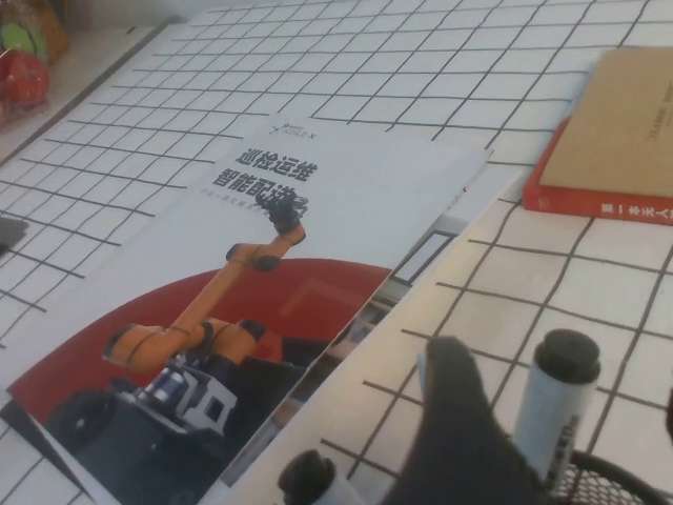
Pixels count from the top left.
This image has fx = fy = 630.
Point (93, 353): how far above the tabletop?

Roughly 38 millimeters.

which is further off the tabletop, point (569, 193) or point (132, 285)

Point (132, 285).

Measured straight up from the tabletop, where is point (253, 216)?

Roughly 39 millimeters.

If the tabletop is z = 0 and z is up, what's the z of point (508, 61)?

Roughly 0 millimeters.

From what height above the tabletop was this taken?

Roughly 272 millimeters.

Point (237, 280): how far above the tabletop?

Roughly 38 millimeters.

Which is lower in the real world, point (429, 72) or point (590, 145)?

Point (429, 72).

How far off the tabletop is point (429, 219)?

Roughly 38 millimeters.

